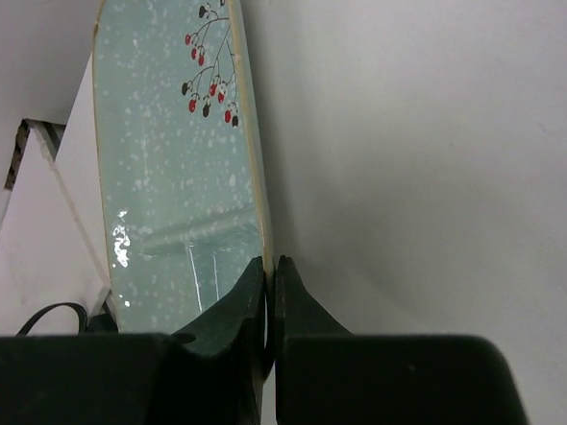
depth from camera for the green plate at (171, 177)
[cm]
Estimated at 19.9 cm.
Please determine how far apart point (44, 177) and point (536, 189) are. [cm]
36.6 cm or so.
Point (379, 51) is how far from the camera? [cm]
About 13.4 cm from the camera.
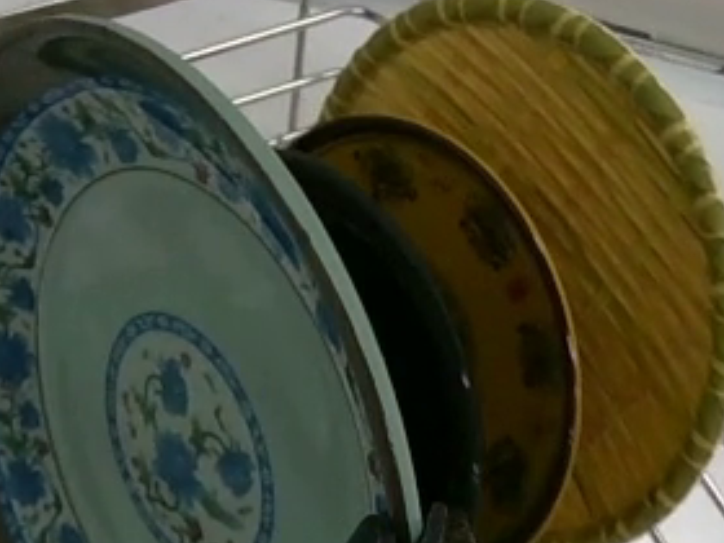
depth from camera for the teal patterned plate at (166, 427)
[cm]
Estimated at 19.6 cm.
Please determine how far apart the teal patterned plate at (166, 427) and point (171, 340) are. [cm]
1.8 cm or so.
Point (303, 409) is how far from the camera? [cm]
About 17.0 cm from the camera.
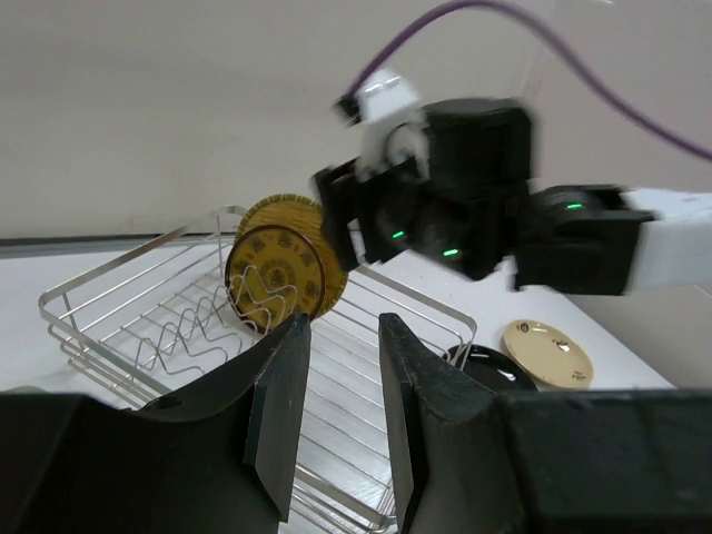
depth from camera for the rack at (145, 322)
[cm]
Estimated at 56.9 cm.
Please determine how far apart point (297, 152) and the cream dish at (546, 347) are. [cm]
54.8 cm or so.
The cream dish at (546, 347) is how far from the camera? [cm]
About 73.2 cm from the camera.
